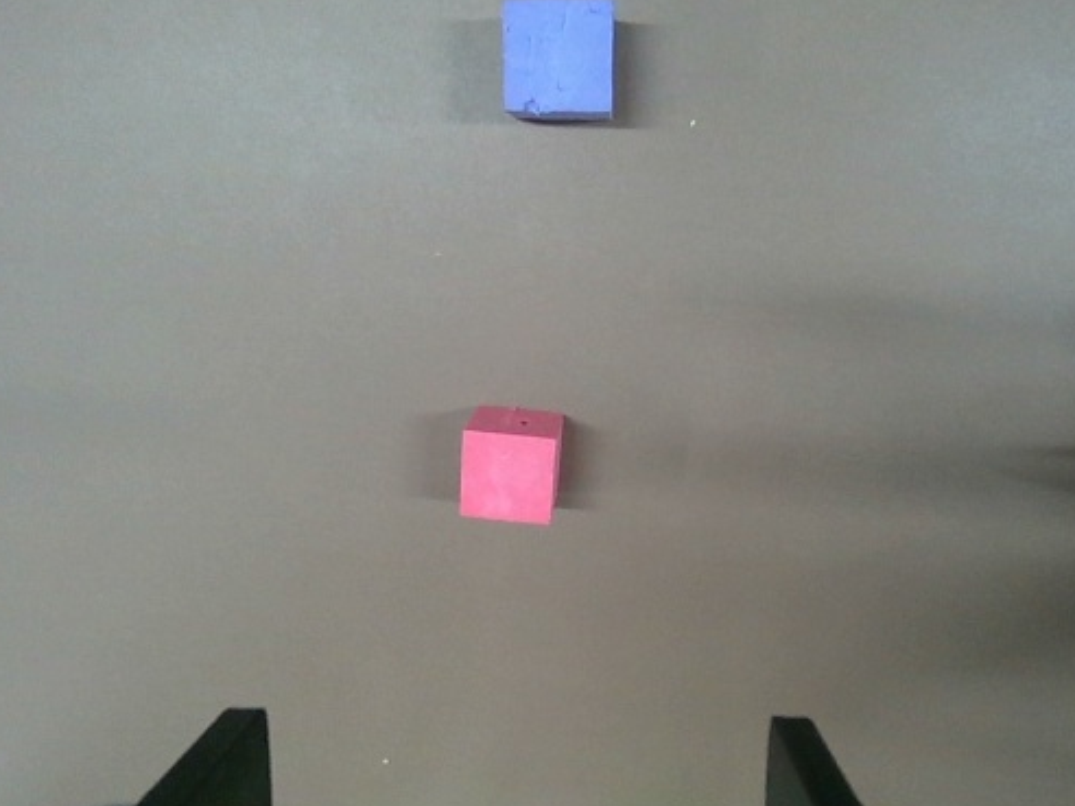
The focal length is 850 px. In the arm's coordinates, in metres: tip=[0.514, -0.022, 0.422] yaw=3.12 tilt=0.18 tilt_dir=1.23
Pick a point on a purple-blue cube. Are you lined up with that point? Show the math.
Purple-blue cube: pixel (558, 40)
Spot straight below the gripper: (591, 376)
Error right in the image: about -0.013 m
Error up in the image: about 0.201 m
Image right, in the arm's axes = (cos(yaw), sin(yaw)) = (cos(3.12), sin(3.12)) = (-1.000, 0.022)
Image up, in the arm's axes = (-sin(yaw), cos(yaw)) = (-0.022, -1.000)
Move = error right * image right + error up * image up = -0.013 * (-1.000, 0.022) + 0.201 * (-0.022, -1.000) = (0.009, -0.201) m
Goal = tip + move = (0.514, -0.022) + (0.009, -0.201) = (0.523, -0.223) m
Length of the move = sqrt(0.009^2 + (-0.201)^2) = 0.201 m
Lined up (within 0.02 m)? 0.201 >= 0.02, so no
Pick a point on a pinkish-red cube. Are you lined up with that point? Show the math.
Pinkish-red cube: pixel (510, 461)
Spot straight below the gripper: (591, 376)
Error right in the image: about -0.050 m
Error up in the image: about -0.044 m
Image right, in the arm's axes = (cos(yaw), sin(yaw)) = (cos(3.12), sin(3.12)) = (-1.000, 0.022)
Image up, in the arm's axes = (-sin(yaw), cos(yaw)) = (-0.022, -1.000)
Move = error right * image right + error up * image up = -0.050 * (-1.000, 0.022) + (-0.044) * (-0.022, -1.000) = (0.051, 0.043) m
Goal = tip + move = (0.514, -0.022) + (0.051, 0.043) = (0.565, 0.021) m
Length of the move = sqrt(0.051^2 + 0.043^2) = 0.067 m
Lined up (within 0.02 m)? 0.067 >= 0.02, so no
